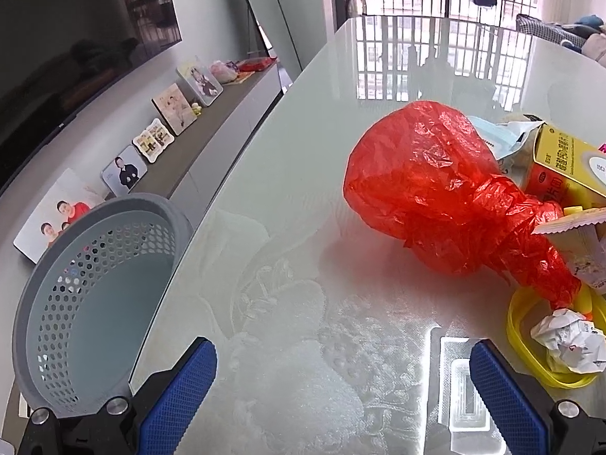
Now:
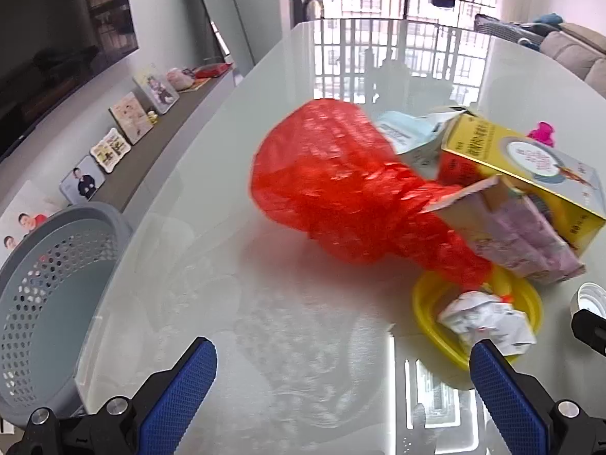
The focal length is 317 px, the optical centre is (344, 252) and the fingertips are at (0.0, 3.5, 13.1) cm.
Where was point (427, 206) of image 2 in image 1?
[538, 226]
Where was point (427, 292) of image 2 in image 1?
[516, 307]
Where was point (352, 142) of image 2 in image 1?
[461, 151]
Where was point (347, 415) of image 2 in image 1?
[436, 429]
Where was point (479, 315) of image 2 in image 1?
[569, 333]
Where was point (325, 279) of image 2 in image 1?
[412, 288]
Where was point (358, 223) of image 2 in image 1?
[460, 235]
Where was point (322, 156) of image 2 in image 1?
[434, 164]
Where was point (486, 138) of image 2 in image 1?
[569, 152]
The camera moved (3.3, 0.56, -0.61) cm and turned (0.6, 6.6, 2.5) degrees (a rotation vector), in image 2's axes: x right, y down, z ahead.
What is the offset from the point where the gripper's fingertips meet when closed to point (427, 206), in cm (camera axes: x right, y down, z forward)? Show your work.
Same point in image 1: (538, 226)
Lens distortion: too large to triangulate
Depth by eye ≈ 14.7 cm
Right of the camera ≈ 4.0 cm
Down from the camera ≈ -2.2 cm
From the fingertips = (right, down, depth) - fingertips = (4.0, -2.2, 14.7) - (0.0, 3.5, 13.1) = (4.0, -5.7, 1.6) cm
Between the fingers? no
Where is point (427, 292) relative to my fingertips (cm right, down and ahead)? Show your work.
Same point in image 1: (516, 307)
Lens distortion: too large to triangulate
Depth by eye ≈ 17.3 cm
Right of the camera ≈ 4.7 cm
Down from the camera ≈ 2.3 cm
From the fingertips = (right, down, depth) - fingertips = (4.7, 2.3, 17.3) - (0.0, 3.5, 13.1) = (4.7, -1.2, 4.2) cm
Between the fingers? no
